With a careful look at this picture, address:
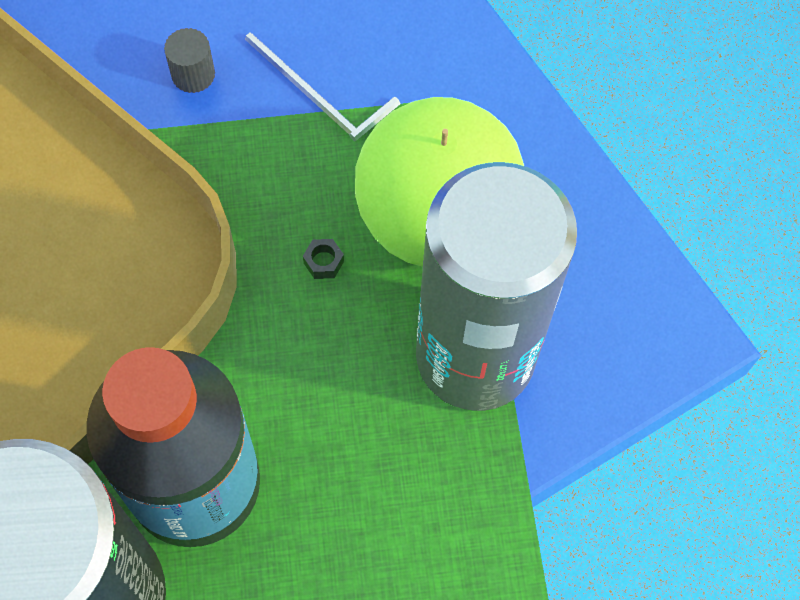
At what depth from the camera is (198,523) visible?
0.498m

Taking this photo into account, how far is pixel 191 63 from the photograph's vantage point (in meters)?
0.598

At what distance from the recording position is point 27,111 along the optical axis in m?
0.610

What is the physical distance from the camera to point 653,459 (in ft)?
4.803

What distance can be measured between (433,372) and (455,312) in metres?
0.077

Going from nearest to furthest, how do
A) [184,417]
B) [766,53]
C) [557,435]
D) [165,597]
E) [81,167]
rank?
[184,417] → [165,597] → [557,435] → [81,167] → [766,53]

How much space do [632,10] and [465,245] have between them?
4.422ft

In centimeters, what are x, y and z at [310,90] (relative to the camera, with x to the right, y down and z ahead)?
(-4.3, -10.1, 61.6)

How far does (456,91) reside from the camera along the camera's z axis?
0.622 metres

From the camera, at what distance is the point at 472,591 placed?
528 millimetres

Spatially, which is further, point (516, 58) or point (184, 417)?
point (516, 58)

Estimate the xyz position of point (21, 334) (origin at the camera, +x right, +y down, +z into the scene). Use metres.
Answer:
(-0.168, 0.015, 0.565)

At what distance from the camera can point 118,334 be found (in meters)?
0.566

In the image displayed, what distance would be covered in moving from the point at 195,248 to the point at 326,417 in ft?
0.329

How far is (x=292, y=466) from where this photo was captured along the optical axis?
0.547m

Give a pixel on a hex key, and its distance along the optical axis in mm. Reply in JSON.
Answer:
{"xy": [318, 97], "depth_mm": 614}

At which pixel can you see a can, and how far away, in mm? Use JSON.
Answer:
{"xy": [491, 282], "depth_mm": 436}

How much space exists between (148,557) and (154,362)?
0.092 m

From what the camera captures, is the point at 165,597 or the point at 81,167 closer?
the point at 165,597
